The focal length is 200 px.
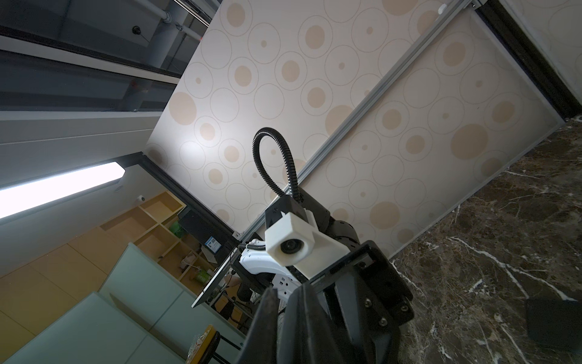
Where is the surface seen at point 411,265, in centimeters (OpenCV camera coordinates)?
(37.3, 24.5, 62.9)

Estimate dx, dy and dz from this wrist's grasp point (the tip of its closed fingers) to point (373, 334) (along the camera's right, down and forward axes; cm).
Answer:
(6.8, 6.7, 7.1)

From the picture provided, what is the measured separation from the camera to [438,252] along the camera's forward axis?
0.587 meters

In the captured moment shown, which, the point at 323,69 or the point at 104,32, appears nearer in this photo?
the point at 323,69

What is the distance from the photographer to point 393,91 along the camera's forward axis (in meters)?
0.630

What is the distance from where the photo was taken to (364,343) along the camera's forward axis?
5.36 inches

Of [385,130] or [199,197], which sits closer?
[385,130]

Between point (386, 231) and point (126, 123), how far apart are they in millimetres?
2795

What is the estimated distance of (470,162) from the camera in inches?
25.90

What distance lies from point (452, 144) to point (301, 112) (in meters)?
0.493

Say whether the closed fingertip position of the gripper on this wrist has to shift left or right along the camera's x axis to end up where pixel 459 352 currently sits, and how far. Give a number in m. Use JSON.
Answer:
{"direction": "right", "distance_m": 0.340}

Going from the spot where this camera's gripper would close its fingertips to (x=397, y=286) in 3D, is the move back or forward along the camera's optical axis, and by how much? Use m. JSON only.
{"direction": "forward", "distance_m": 0.087}

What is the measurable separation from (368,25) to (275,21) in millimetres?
275

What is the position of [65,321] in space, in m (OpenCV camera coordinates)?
(-2.229, 1.308, 2.009)

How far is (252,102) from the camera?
691 millimetres

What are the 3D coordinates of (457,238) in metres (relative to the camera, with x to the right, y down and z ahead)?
(0.467, 0.151, 0.569)

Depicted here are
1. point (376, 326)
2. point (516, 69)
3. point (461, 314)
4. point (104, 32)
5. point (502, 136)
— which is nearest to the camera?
point (376, 326)

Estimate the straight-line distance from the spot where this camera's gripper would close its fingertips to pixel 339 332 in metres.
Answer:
0.095

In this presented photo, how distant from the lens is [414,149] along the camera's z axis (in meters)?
0.669

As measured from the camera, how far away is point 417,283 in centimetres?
57.6

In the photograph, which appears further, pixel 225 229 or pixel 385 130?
pixel 225 229

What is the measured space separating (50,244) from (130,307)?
3.874 ft

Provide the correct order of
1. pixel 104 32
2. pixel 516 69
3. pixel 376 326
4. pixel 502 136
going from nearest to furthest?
pixel 376 326, pixel 516 69, pixel 502 136, pixel 104 32

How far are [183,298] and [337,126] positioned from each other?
2.621m

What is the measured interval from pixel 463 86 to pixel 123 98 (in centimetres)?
298.6

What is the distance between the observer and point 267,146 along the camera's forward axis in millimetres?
727

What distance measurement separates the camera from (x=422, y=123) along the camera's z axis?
64.5 cm
